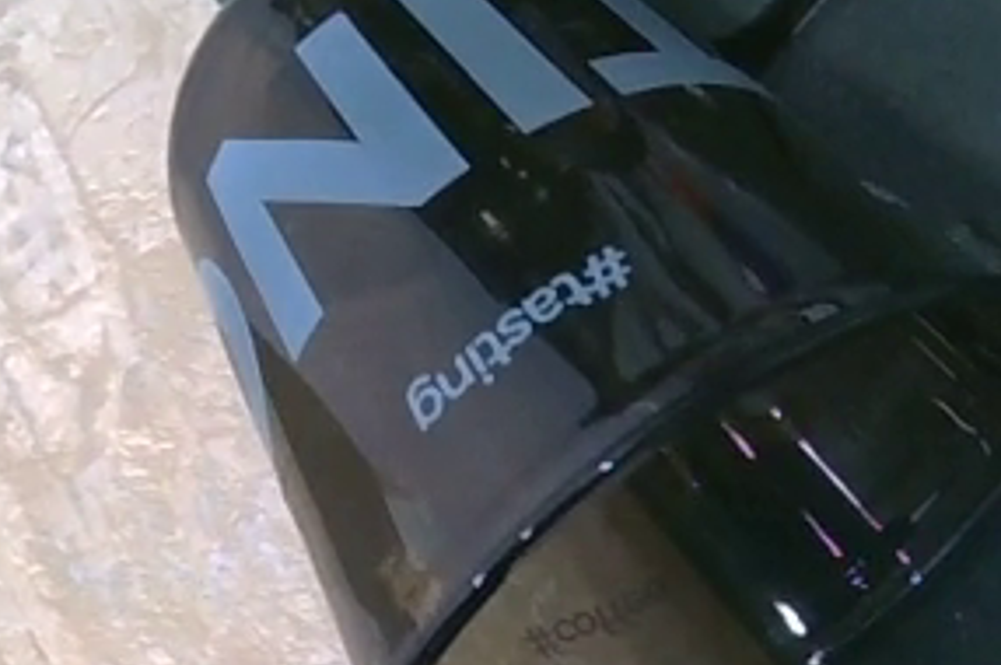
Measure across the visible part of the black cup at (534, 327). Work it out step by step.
Actual span ≈ 6.8 cm
Opposite edges: (261, 424), (888, 204)
Apparent span = √((888 − 261)² + (424 − 204)²) = 664 px
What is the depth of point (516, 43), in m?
0.141
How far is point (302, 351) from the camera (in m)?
0.140
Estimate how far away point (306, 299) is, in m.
0.140
